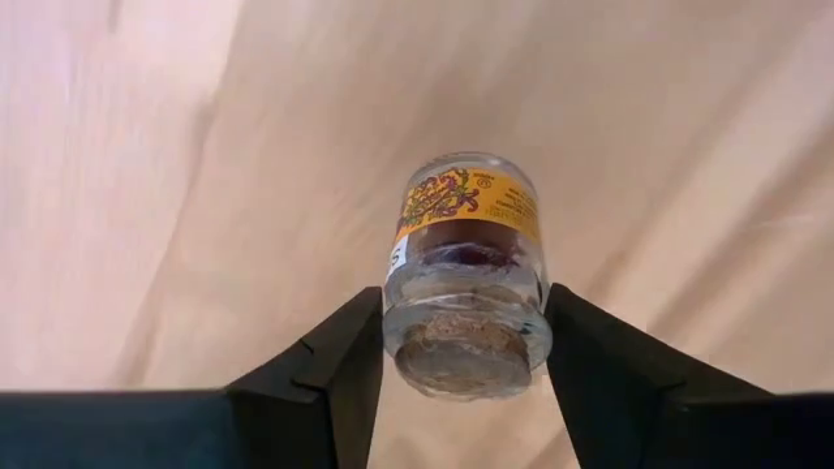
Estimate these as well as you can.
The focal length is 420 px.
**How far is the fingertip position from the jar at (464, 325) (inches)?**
1.1in

